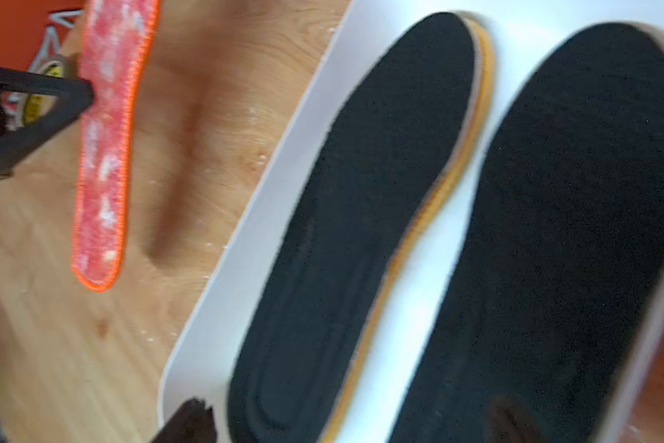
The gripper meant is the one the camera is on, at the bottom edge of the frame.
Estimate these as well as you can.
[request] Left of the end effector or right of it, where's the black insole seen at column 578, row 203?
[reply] right
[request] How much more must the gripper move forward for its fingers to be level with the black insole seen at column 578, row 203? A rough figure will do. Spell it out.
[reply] nine centimetres
